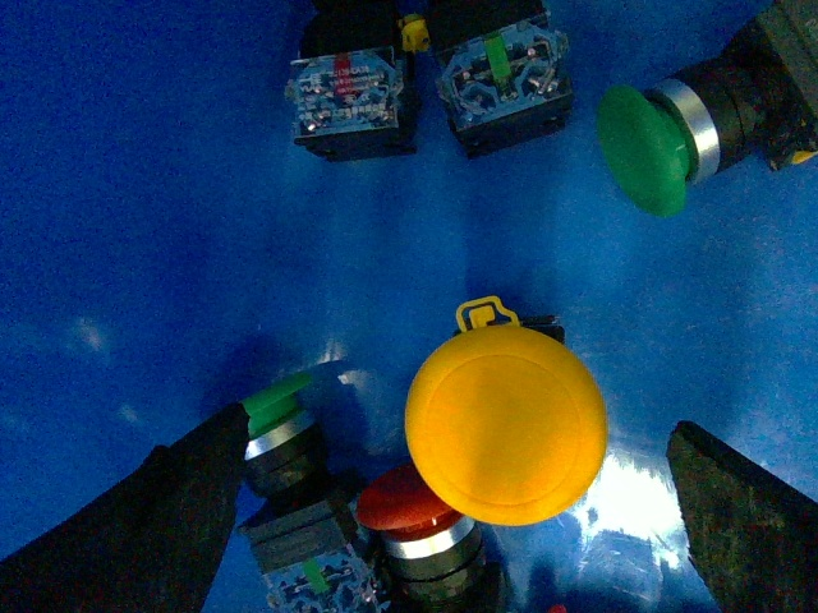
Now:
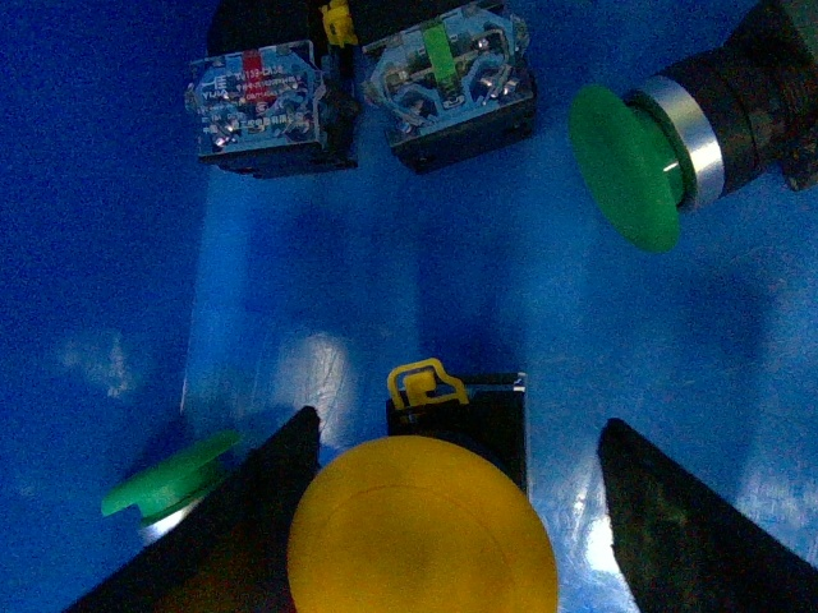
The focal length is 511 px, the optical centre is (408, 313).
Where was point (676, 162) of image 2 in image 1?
[684, 144]
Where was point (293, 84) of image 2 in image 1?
[375, 81]
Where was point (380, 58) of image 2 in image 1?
[450, 61]
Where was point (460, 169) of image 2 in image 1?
[504, 154]
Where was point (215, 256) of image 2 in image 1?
[291, 226]
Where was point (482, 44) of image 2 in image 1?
[530, 52]
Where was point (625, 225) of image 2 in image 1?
[641, 197]
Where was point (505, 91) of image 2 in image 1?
[549, 89]
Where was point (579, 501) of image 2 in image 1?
hidden
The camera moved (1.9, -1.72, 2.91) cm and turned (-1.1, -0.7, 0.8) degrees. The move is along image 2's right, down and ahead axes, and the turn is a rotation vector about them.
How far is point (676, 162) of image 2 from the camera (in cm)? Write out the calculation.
Same point in image 1: (684, 144)
Lens distortion: small
With the camera's turn undone = (684, 144) rotated by (1.1, 0.7, -0.8) degrees = (692, 128)
Disparity in y = 128 - 162 = -34 px
Pixels from centre = 128 - 313 = -185 px
Depth = (focal length * move down - pixels from centre * move ahead) / disparity = (511 * (-1.72) - (-185) * 2.91) / (-34) = (-878.92 - (-538.35)) / (-34) = -340.57 / (-34) = 10.0 cm
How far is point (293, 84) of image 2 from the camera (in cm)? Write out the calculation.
Same point in image 1: (375, 81)
Lens distortion: small
With the camera's turn undone = (375, 81) rotated by (1.1, 0.7, -0.8) degrees = (378, 70)
Disparity in x = 378 - 293 = 85 px
Pixels from centre = 378 - 408 = -30 px
Depth = (focal length * move right - pixels from centre * move ahead) / disparity = (511 * 1.9 - (-30) * 2.91) / 85 = (970.9 - (-87.3)) / 85 = 1058.2 / 85 = 12.4 cm
